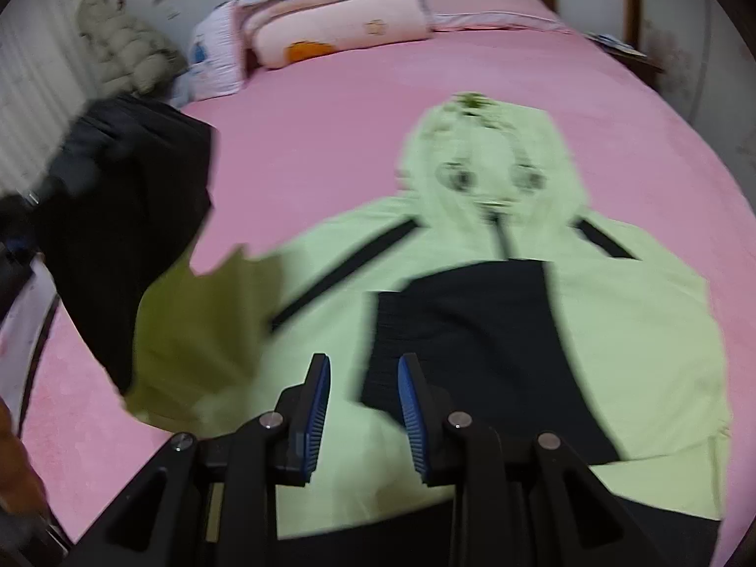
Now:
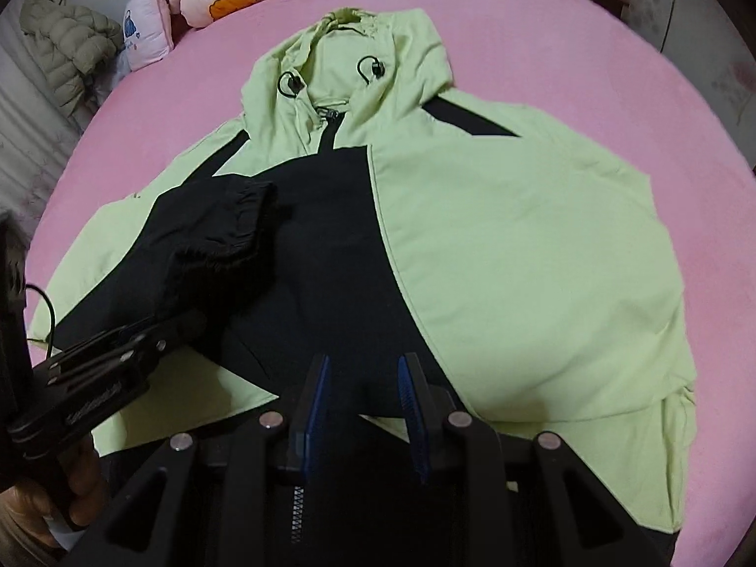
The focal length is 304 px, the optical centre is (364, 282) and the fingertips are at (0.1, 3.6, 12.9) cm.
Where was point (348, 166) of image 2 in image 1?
[535, 277]
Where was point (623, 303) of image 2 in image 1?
[697, 379]
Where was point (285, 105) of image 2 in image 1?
[453, 197]
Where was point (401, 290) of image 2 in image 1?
[578, 379]
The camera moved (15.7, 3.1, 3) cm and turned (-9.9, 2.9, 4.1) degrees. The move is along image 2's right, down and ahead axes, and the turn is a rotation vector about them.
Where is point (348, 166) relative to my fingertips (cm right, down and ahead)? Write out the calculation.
Match in image 1: (535, 277)
Lens distortion: too large to triangulate
Depth ≈ 21.7 cm
Right of the camera ≈ -1.2 cm
Down from the camera ≈ -8.8 cm
From the fingertips = (right, down, depth) − fingertips = (-1.2, -8.8, 21.7) − (0.1, 3.6, 12.9) = (-1.3, -12.4, 8.8) cm
Would closing now pinch that exact spot? no
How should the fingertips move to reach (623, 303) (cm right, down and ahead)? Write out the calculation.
Match in image 1: (697, 379)
Lens distortion: too large to triangulate
Depth ≈ 14.9 cm
Right of the camera ≈ 17.5 cm
Down from the camera ≈ 1.4 cm
From the fingertips = (right, down, depth) − fingertips = (17.5, 1.4, 14.9) − (0.1, 3.6, 12.9) = (17.4, -2.2, 2.0) cm
Would closing now pinch that exact spot? no
